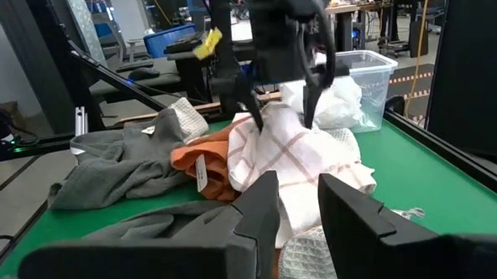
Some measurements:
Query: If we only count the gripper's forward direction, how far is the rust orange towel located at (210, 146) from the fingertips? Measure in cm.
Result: Approximately 30.5 cm.
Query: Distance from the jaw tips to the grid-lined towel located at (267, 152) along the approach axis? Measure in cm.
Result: That'd be 22.4 cm.
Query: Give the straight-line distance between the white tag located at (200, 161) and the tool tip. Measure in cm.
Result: Roughly 33.4 cm.
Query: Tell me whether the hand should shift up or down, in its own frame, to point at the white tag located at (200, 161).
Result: In the gripper's own frame, the vertical direction toward the white tag located at (200, 161) is down.
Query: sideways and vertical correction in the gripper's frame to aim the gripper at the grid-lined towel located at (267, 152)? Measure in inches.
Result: The in-plane displacement from the gripper axis to the grid-lined towel located at (267, 152) amounts to 0.8 in left and 3.4 in down.
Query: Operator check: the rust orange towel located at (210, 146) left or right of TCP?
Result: left
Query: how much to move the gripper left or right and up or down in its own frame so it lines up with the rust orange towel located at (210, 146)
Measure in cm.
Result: Move the gripper 11.2 cm left and 11.1 cm down.
